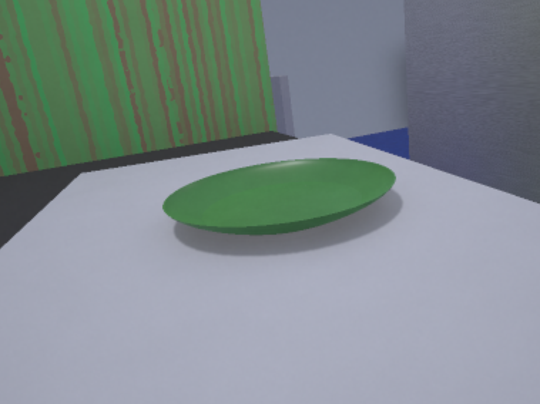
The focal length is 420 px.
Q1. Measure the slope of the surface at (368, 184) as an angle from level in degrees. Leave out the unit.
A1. 28

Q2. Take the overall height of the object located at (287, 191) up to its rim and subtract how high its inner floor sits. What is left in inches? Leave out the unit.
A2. 0.7

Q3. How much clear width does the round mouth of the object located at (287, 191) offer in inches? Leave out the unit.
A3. 7.4

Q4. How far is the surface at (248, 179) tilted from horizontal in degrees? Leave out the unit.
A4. 29

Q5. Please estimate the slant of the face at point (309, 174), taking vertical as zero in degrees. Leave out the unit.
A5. 64

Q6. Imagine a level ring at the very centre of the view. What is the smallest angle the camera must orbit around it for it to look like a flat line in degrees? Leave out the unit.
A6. 17

